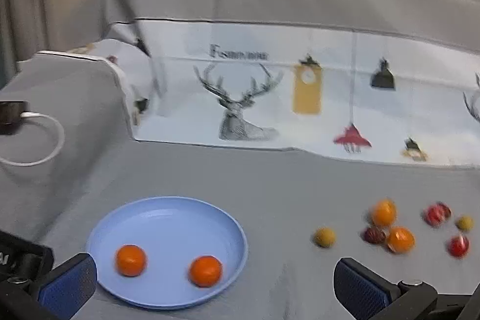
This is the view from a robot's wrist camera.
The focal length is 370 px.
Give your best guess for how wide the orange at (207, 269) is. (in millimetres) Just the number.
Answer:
38
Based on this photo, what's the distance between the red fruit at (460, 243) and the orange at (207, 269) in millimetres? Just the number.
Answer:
360
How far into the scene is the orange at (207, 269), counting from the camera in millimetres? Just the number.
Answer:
410
